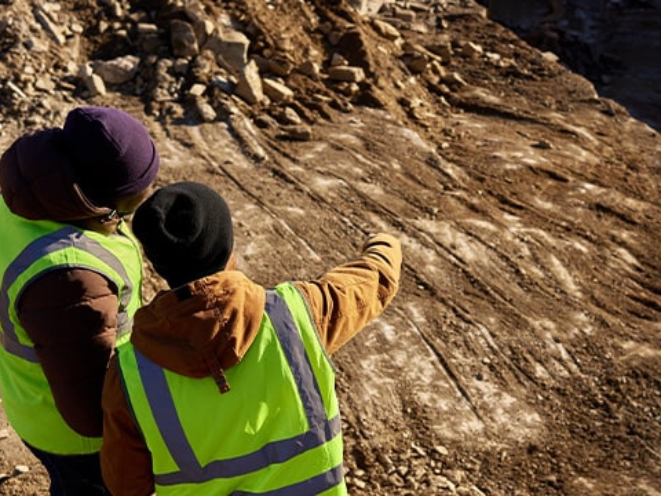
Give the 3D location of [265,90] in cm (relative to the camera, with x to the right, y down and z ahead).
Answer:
(-66, -160, 835)

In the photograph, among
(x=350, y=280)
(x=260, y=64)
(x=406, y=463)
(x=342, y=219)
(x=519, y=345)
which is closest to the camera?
(x=350, y=280)

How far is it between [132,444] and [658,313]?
17.6 feet

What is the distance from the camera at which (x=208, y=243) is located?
1962 millimetres

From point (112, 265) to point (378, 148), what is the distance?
5.79 meters

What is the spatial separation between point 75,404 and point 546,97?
8575 millimetres

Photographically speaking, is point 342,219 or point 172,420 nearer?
point 172,420

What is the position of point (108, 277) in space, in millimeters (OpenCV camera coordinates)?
(-632, 84, 2350)

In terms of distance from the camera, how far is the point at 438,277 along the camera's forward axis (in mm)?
6402

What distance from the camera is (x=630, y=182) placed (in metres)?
8.32

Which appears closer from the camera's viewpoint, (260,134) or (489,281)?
(489,281)

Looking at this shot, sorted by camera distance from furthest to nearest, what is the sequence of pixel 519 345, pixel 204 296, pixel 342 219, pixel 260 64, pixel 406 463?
1. pixel 260 64
2. pixel 342 219
3. pixel 519 345
4. pixel 406 463
5. pixel 204 296

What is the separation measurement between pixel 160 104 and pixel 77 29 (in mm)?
1220

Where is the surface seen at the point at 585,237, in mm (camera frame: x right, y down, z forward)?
(2284, -92, 7247)

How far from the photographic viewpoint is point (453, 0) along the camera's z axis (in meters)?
11.9

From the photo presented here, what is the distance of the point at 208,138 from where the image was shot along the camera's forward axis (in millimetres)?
7673

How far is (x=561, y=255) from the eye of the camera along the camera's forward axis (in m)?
6.90

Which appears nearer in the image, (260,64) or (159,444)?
(159,444)

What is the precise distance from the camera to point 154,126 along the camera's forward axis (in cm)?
772

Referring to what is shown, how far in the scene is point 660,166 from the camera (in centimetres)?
877

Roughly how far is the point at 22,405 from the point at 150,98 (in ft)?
18.9

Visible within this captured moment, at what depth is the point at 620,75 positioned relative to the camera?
1468 centimetres

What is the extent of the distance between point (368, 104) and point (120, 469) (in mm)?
6979
